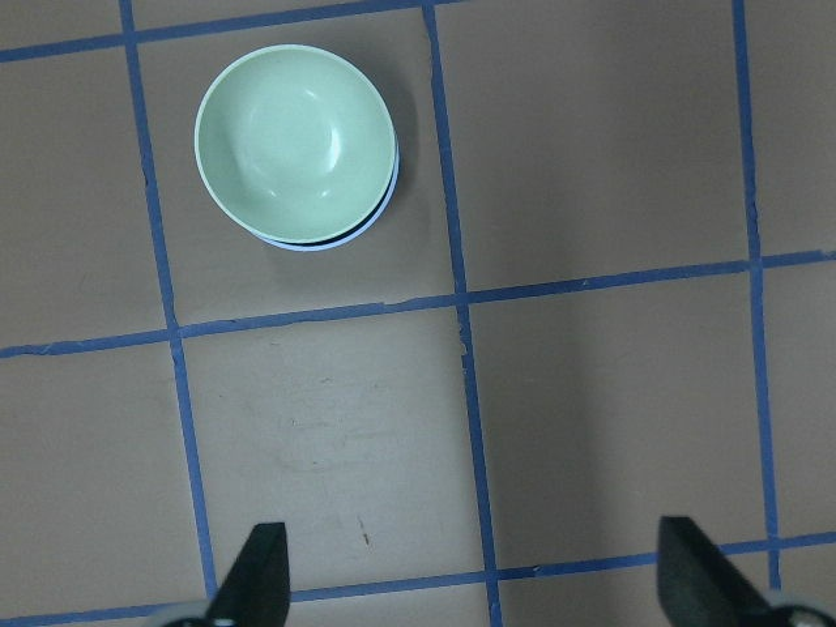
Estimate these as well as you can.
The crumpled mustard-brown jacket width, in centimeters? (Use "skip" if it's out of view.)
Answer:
skip
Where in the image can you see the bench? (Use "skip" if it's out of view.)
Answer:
skip
